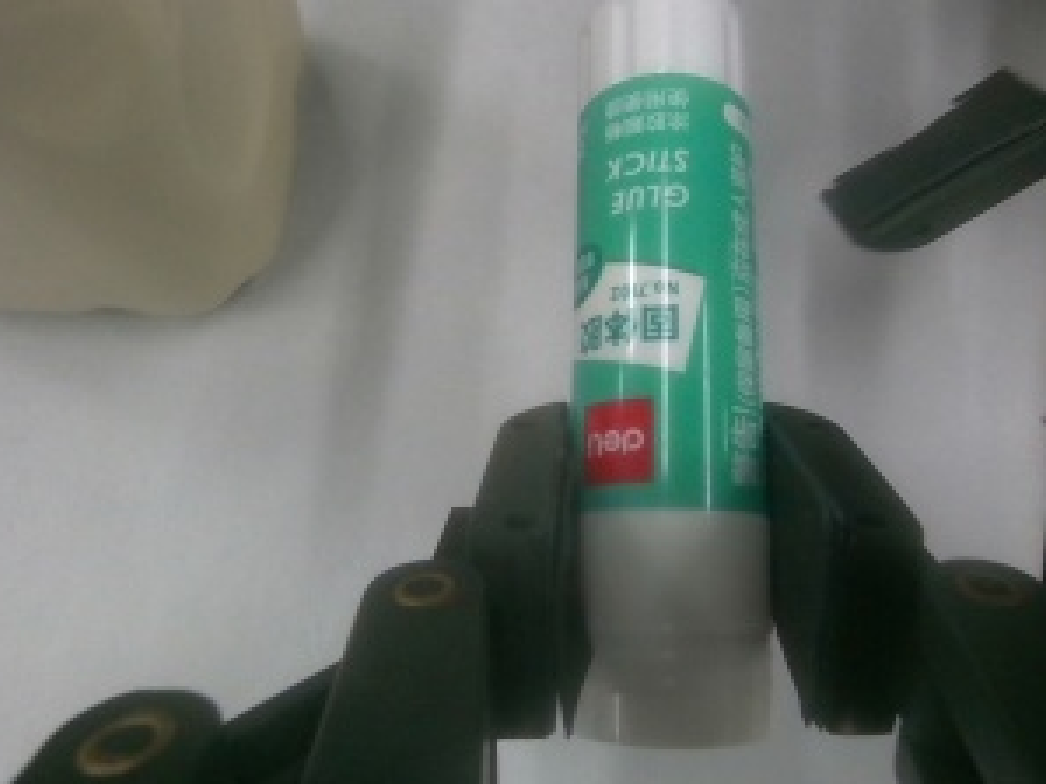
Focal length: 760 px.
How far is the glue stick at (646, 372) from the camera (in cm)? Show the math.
Actual size ≈ 2.0 cm
Opposite edges: (575, 372), (757, 372)
Size in the image = 757 - 575 = 182 px
Distance = focal length · actual size / size in the image = 760 · 2.0 / 182 = 8.4 cm
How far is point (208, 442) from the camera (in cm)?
15.3
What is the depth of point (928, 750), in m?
0.063
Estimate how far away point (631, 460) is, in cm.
8.2
